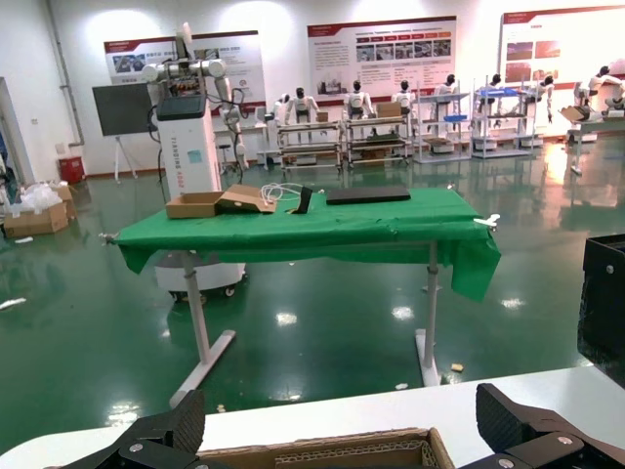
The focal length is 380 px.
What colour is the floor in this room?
The floor is green.
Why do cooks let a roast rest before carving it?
Resting helps the meat keep more of its juices when it is sliced.
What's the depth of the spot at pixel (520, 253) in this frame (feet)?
9.0 feet
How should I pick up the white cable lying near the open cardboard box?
Gently, without tugging or kinking it.
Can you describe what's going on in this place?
This looks like a large indoor robotics workshop or lab with a shiny floor and information boards on the walls. A cloth-covered table holding a few items stands in the middle, with a wheeled robot behind it. More robots and metal racks line the back of the room, and a pair of dark gripper fingers shows at the bottom.
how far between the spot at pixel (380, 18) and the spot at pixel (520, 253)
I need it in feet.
18.2 feet
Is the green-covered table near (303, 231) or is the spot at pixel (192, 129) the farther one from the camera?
The spot at pixel (192, 129)
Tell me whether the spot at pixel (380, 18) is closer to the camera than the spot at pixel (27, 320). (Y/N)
N
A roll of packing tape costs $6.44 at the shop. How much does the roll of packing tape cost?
The roll of packing tape costs $6.44.
